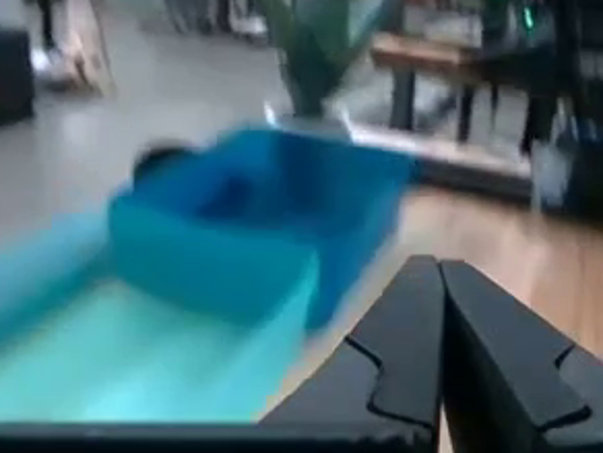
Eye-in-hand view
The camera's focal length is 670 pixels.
depth of the spot at pixel x=283, y=106
[cm] Number only.
Answer:
77.2
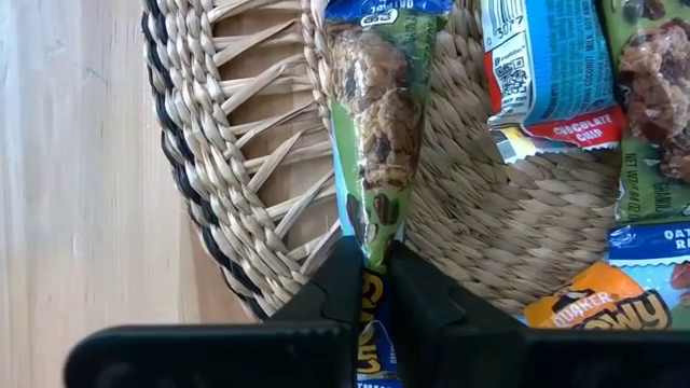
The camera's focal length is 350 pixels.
depth of the green bar at x=377, y=128
[cm] Number only.
Answer:
9.1
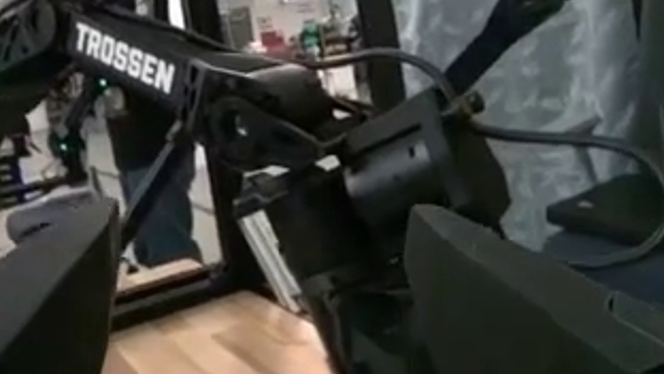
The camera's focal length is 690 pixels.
depth of the table at x=201, y=360
[cm] Number only.
Answer:
70.1
